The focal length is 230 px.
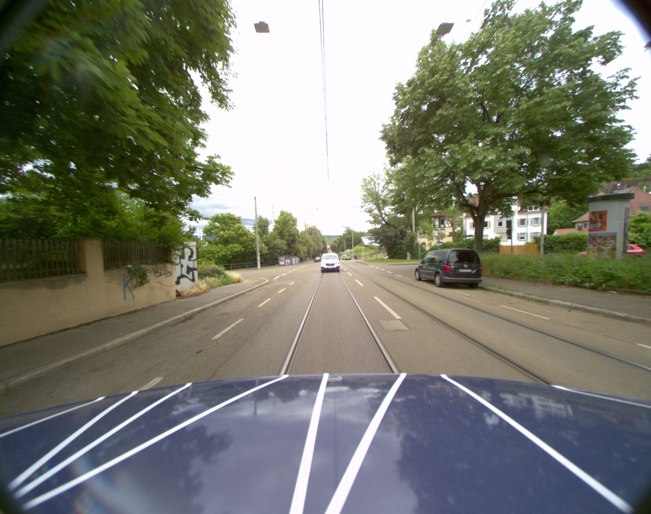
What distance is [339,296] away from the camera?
9661 mm

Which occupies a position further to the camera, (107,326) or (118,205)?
(118,205)

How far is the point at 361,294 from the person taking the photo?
9822 millimetres

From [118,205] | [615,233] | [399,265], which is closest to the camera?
[118,205]

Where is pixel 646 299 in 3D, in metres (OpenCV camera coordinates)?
(9.08, 1.12, 6.50)

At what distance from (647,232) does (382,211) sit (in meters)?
28.6

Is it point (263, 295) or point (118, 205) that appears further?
point (263, 295)

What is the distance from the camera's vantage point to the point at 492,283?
11.7 m

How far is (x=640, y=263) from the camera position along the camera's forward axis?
8134 mm

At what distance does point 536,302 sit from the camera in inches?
298

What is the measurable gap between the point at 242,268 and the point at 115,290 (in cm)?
3368

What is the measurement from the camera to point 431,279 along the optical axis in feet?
38.1

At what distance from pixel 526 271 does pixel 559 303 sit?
409 centimetres

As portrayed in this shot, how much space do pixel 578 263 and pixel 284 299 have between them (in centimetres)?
1144

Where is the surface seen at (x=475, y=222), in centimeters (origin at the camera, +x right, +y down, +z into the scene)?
(1059, -267, 1635)

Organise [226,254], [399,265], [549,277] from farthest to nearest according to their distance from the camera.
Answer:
[226,254] > [399,265] > [549,277]

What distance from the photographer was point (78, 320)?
534 centimetres

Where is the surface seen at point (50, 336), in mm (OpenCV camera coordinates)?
(-5829, 1627, 4820)

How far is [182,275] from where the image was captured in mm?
10573

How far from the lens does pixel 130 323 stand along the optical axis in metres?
6.20

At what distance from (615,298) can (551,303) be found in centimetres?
191

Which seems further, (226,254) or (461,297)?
(226,254)

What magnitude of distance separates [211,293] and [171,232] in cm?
412
